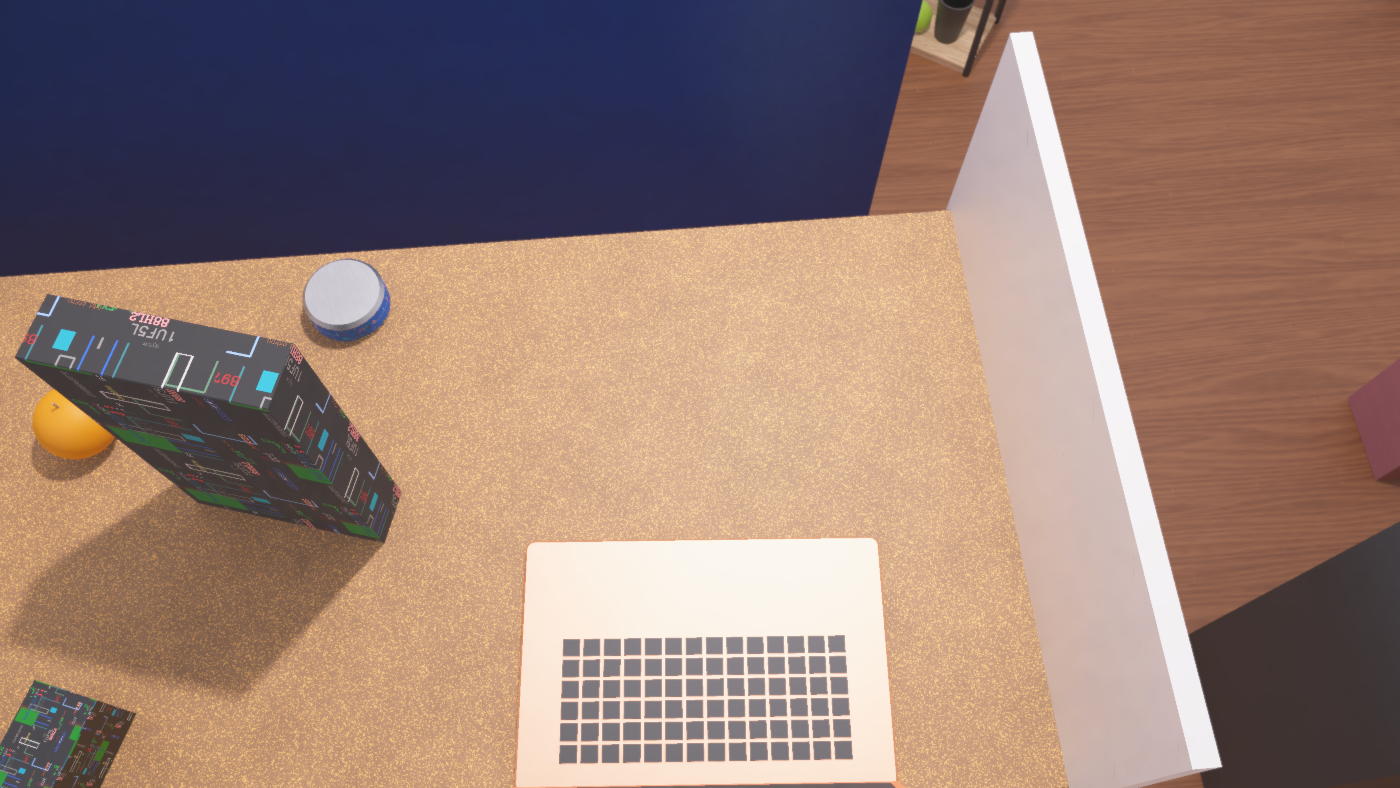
**Question:** Compute the depth of the laptop located at (705, 665) in camera coordinates. Use a full sentence.
**Answer:** The camera sees the laptop located at (705, 665) at a depth of 105.2 cm.

**Question:** Camera distance of the can located at (346, 300)? Use a full sentence.
**Answer:** The distance from the camera to the can located at (346, 300) is 118.0 cm.

**Question:** How far is the box located at (215, 414) from me, looking through this camera? Use a full sentence.
**Answer:** The scene depth at the box located at (215, 414) is 84.3 cm.

**Question:** Let me know the depth of the spot at pixel (338, 184). Use a full sentence.
**Answer:** As far as I can tell, the spot at pixel (338, 184) is 164.1 cm from the camera.

